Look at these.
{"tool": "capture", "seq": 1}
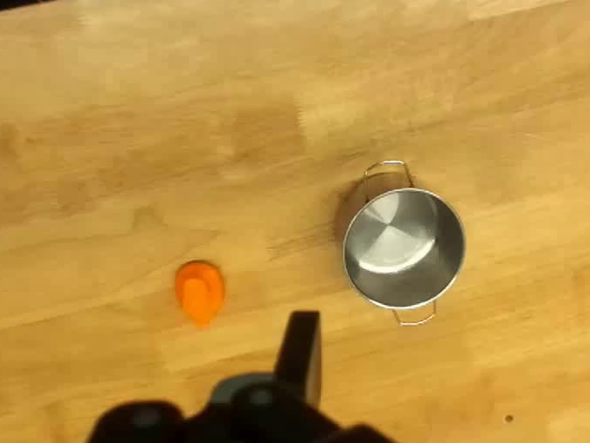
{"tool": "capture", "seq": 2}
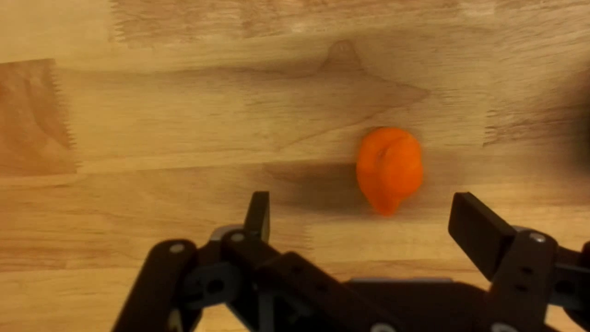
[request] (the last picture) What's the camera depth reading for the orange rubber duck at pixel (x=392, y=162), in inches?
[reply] The estimated depth of the orange rubber duck at pixel (x=392, y=162) from the camera is 6.9 in.
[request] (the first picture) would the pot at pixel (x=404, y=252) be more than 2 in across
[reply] Yes
